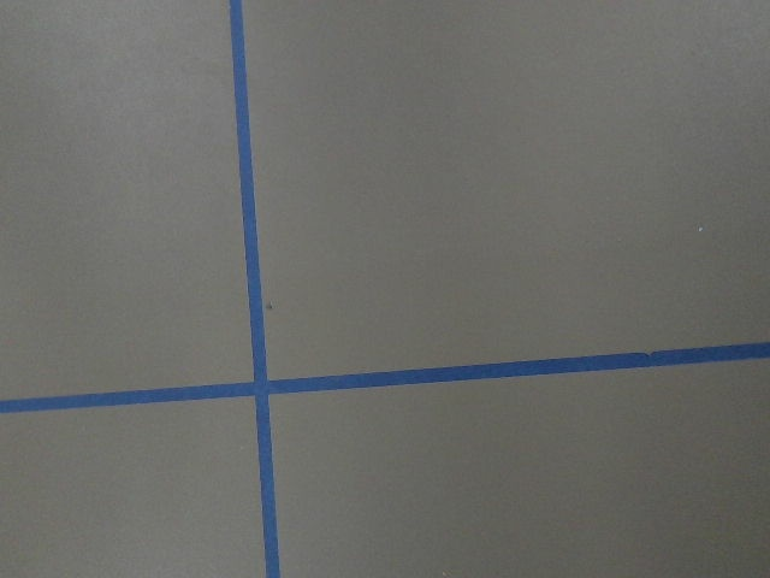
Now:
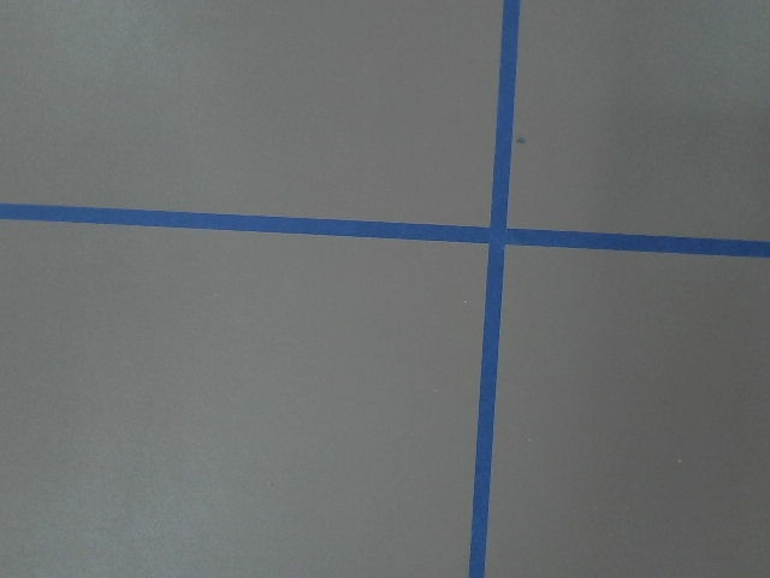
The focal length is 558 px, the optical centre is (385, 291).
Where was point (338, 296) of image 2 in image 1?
[141, 455]
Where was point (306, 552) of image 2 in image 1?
out of view
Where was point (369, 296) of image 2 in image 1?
[165, 452]
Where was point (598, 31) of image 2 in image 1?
[318, 210]
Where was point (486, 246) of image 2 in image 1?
[253, 397]
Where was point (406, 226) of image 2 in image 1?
[187, 390]
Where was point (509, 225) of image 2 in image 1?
[269, 378]
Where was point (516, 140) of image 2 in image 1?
[266, 307]
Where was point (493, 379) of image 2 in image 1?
[273, 515]
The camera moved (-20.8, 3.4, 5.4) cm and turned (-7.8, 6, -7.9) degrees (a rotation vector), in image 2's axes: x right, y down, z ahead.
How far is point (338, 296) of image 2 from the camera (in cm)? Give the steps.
In image 1: (141, 455)
Lens distortion: small
Corrected for the turn = (141, 455) rotated by (7.8, -6, 7.9) degrees = (60, 342)
Disparity in x = 60 - 338 = -278 px
Pixels from centre = 60 - 385 = -325 px
Depth = (focal length * move right - pixels from centre * move ahead) / disparity = (558 * (-20.8) - (-325) * 5.4) / (-278) = (-11606.4 - (-1755)) / (-278) = -9851.4 / (-278) = 35.4 cm
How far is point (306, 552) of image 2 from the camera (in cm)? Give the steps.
In image 1: out of view, so can't triangulate
Depth by eye: about 36.4 cm
